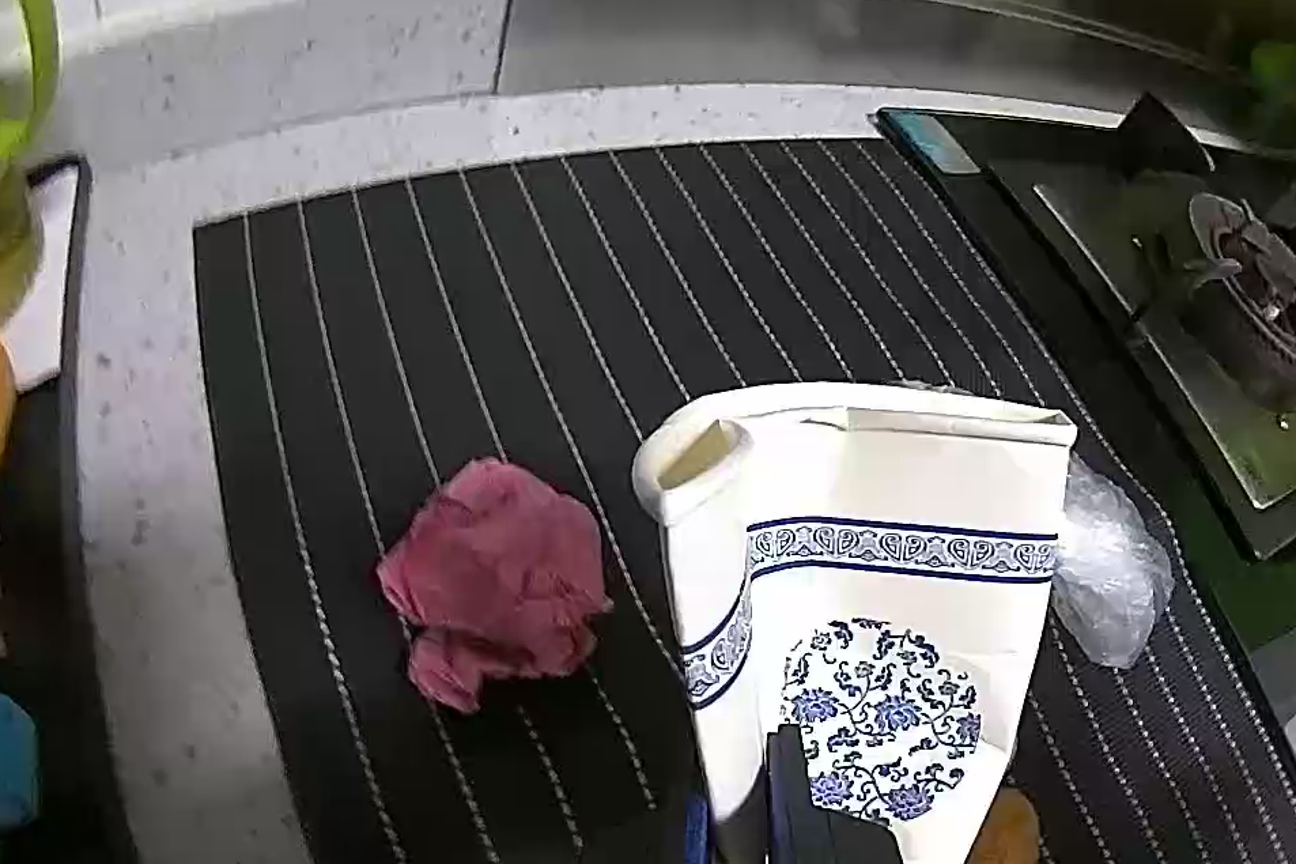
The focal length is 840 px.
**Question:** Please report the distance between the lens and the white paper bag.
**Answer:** ~5.2 in.

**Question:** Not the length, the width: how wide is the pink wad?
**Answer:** ~2.0 in.

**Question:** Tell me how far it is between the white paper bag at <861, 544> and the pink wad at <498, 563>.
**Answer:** ~3.3 in.

